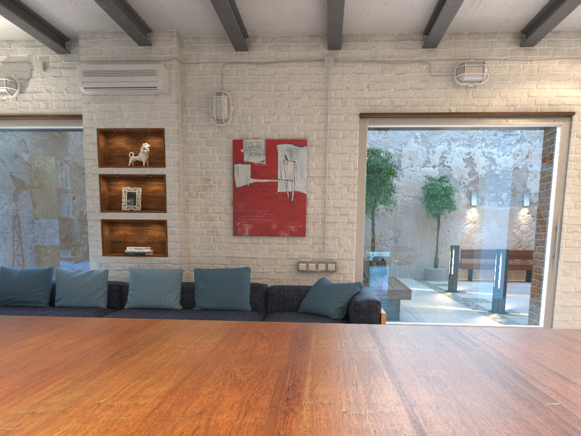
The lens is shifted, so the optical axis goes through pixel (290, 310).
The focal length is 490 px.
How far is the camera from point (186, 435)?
1.74ft

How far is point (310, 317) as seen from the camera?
4269 mm

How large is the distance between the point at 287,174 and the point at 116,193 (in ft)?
5.87

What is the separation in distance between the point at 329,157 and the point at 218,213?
1.26 m

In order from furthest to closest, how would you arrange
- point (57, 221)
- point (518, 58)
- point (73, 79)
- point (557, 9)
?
point (57, 221) > point (73, 79) > point (518, 58) > point (557, 9)

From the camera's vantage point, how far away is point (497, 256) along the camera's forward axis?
5.05m

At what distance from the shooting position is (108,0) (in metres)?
3.81

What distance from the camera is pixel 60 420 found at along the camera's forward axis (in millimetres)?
568

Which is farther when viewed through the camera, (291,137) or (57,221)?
(57,221)

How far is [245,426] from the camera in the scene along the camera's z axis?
556 mm

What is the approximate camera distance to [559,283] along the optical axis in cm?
494

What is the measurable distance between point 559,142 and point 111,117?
172 inches

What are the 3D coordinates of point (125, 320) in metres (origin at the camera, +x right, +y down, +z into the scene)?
(-0.41, 0.03, 1.22)

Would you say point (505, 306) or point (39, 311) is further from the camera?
point (505, 306)

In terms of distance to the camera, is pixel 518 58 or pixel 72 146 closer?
pixel 518 58

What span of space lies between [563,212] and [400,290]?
1.73 m

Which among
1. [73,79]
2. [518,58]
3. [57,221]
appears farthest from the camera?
[57,221]

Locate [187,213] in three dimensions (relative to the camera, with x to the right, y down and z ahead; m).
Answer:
(-1.06, -1.00, 5.11)

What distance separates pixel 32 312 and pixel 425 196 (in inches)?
154

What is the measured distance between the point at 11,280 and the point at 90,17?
2.52 metres

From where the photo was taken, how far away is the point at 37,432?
534 mm

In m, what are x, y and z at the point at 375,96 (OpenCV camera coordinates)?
(0.83, -2.07, 4.81)

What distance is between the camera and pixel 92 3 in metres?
4.18
